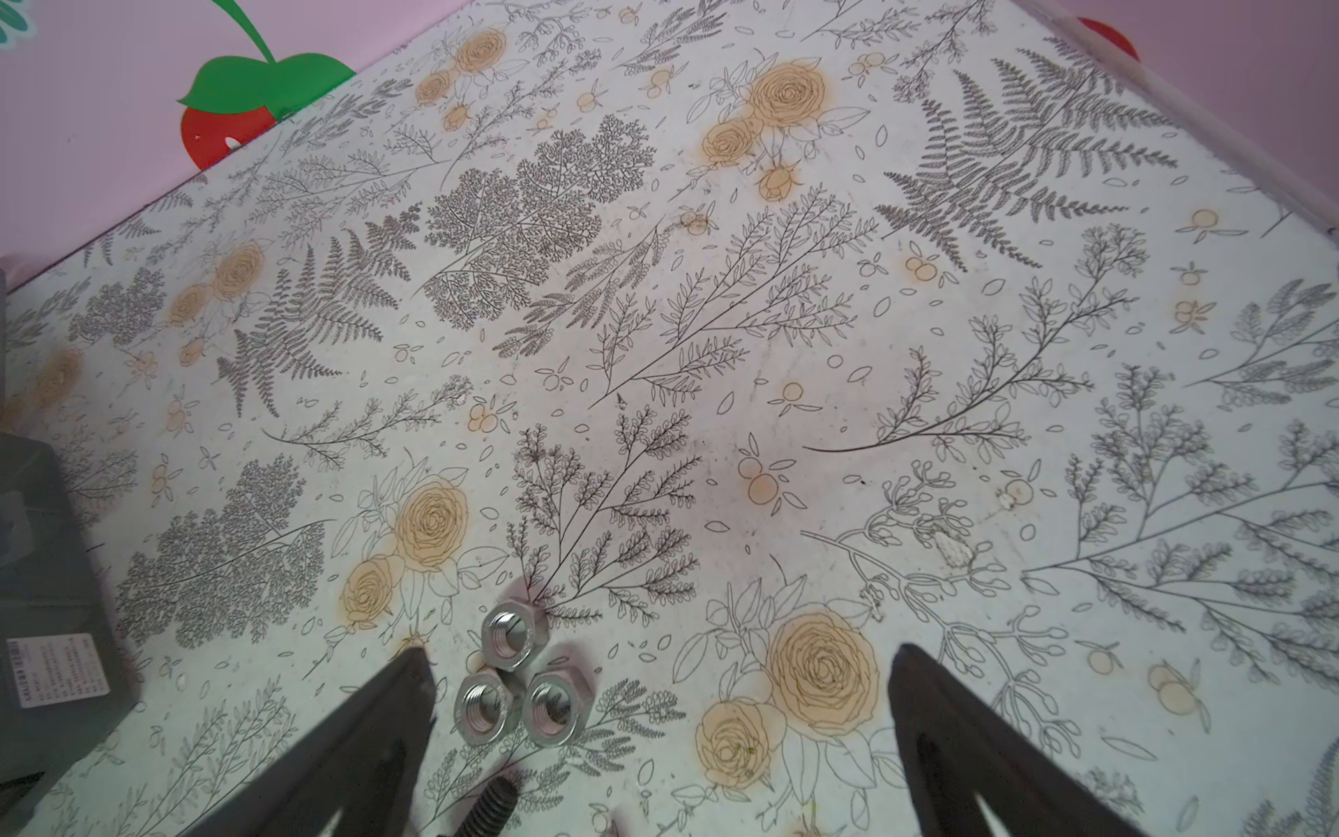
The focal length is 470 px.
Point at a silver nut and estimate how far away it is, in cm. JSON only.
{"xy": [560, 699], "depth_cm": 18.8}
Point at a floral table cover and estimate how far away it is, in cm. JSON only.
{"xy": [774, 333], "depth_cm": 22.0}
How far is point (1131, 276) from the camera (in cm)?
19.3
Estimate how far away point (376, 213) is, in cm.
30.6
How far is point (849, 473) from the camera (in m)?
0.19
